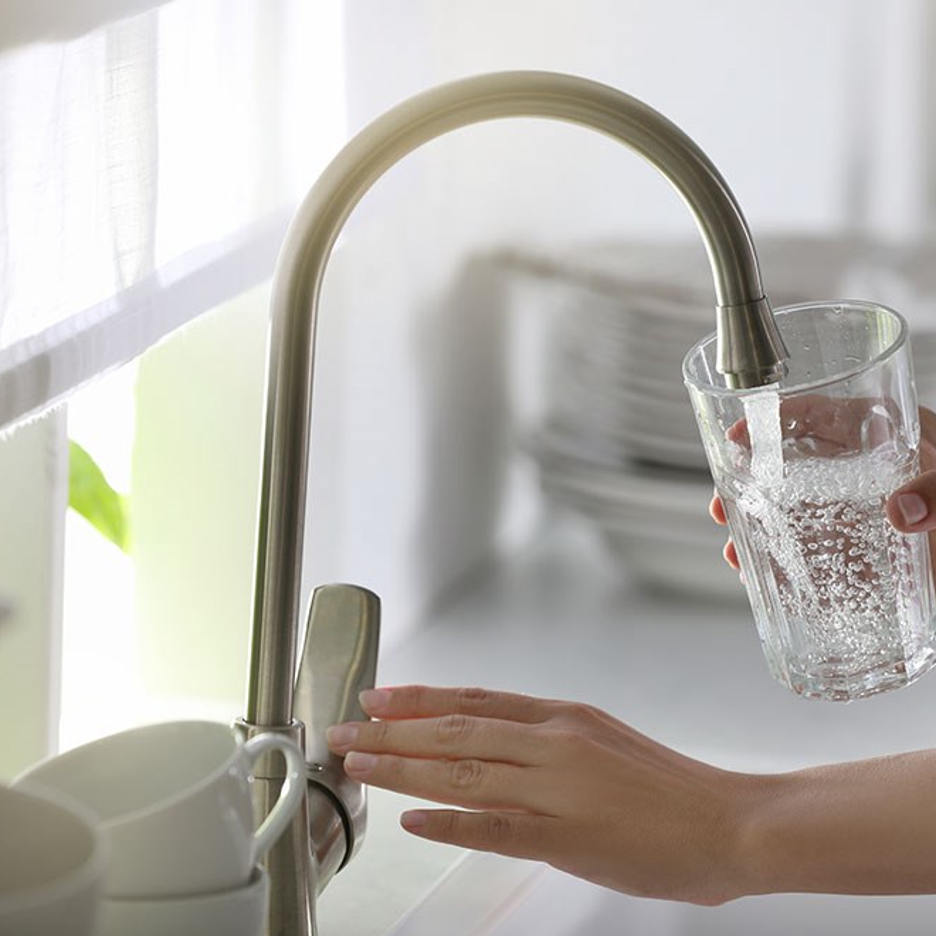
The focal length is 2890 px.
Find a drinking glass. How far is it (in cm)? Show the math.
Location: (826, 499)
Endpoints: (797, 307), (854, 698)
Span in the image = √((854 − 797)² + (698 − 307)²) = 395 px
Real span ≈ 14.8 cm
Distance from the camera = focal length × real span / span in the image = 2890 × 14.8 / 395 = 108.3 cm
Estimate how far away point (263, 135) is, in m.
1.280
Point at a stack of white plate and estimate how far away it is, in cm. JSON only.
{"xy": [668, 309], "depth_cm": 158.3}
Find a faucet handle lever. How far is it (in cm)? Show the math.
Location: (336, 704)
Endpoints: (319, 888), (342, 585)
Span in the image = √((342 − 319)² + (888 − 585)²) = 304 px
Real span ≈ 11.6 cm
Distance from the camera = focal length × real span / span in the image = 2890 × 11.6 / 304 = 110.3 cm
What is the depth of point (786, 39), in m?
2.232
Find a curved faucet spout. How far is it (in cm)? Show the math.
Location: (315, 248)
Endpoints: (247, 714), (655, 112)
Span in the image = √((655 − 247)² + (714 − 112)²) = 727 px
Real span ≈ 25.2 cm
Distance from the camera = focal length × real span / span in the image = 2890 × 25.2 / 727 = 100.2 cm
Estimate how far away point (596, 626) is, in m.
1.626
